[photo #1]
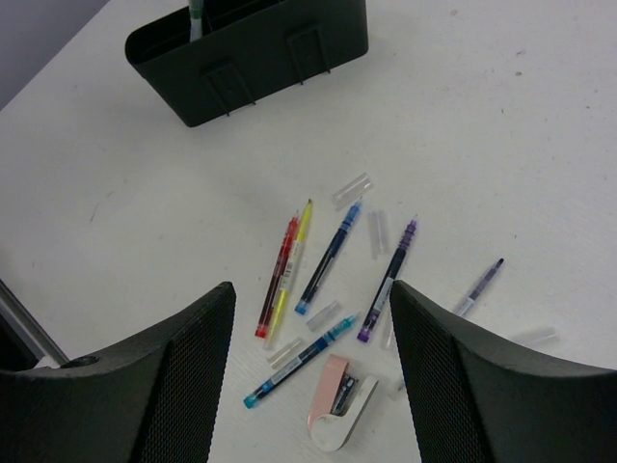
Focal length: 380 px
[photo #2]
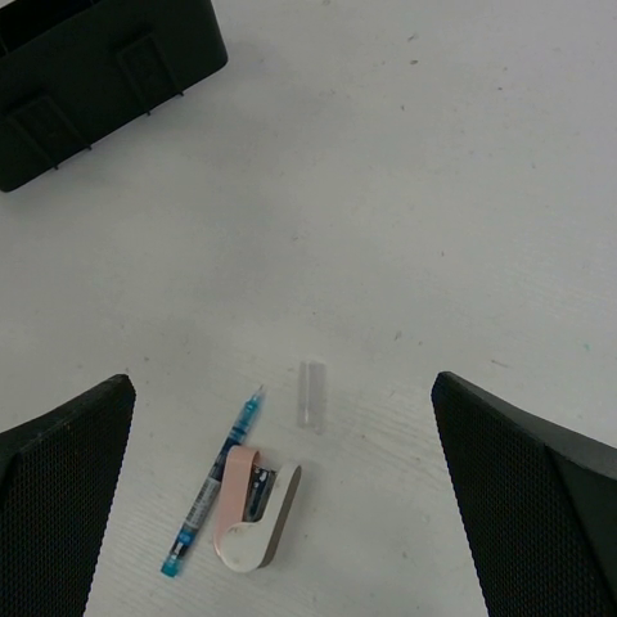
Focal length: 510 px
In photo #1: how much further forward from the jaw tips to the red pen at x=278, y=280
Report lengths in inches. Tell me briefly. Approx. 4.3 inches.
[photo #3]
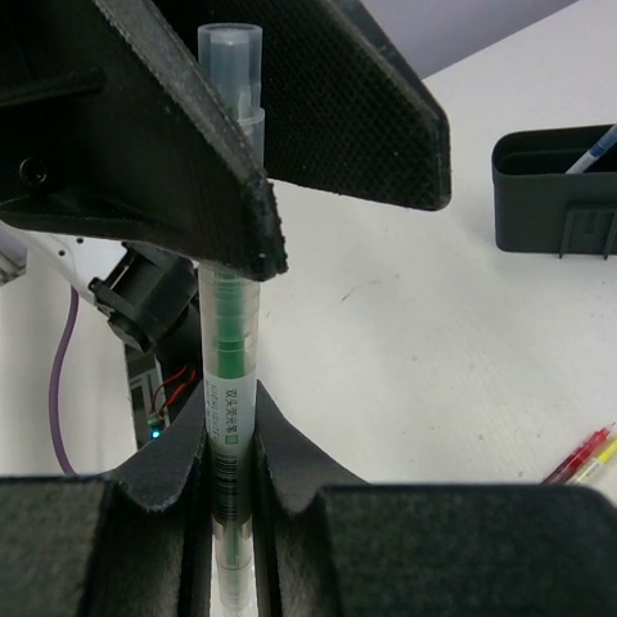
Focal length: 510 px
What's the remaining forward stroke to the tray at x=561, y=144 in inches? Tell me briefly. Close to 11.2 inches.
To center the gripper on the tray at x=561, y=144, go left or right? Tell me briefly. Hmm, right.
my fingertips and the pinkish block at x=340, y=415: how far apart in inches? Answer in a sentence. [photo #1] I'd put it at 7.1 inches.
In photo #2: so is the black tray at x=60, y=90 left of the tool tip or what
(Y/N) Y.
